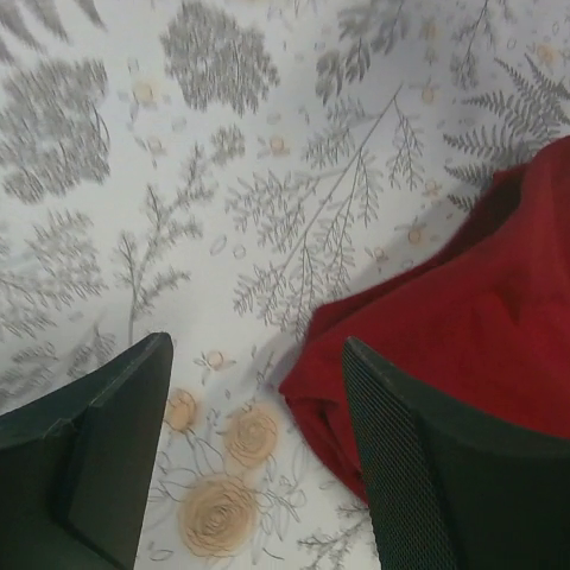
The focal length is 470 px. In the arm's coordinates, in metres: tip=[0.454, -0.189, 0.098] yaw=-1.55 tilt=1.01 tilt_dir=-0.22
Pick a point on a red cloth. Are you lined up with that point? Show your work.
Red cloth: at (520, 321)
Spot straight below the gripper: (194, 339)
Offset right in the image ≈ 0.160 m
Offset up in the image ≈ 0.010 m
Image right, in the arm's axes = (cos(yaw), sin(yaw)) = (cos(-1.55), sin(-1.55)) = (0.021, -1.000)
Image up, in the arm's axes = (-sin(yaw), cos(yaw)) = (1.000, 0.021)
Move = offset right × image right + offset up × image up = 0.160 × (0.021, -1.000) + 0.010 × (1.000, 0.021) = (0.013, -0.160) m
Target = tip + move = (0.454, -0.189) + (0.013, -0.160) = (0.467, -0.349) m
Length of the move = √(0.013² + (-0.160)²) = 0.161 m
Lined up (within 0.02 m)? 0.161 ≥ 0.02, so no
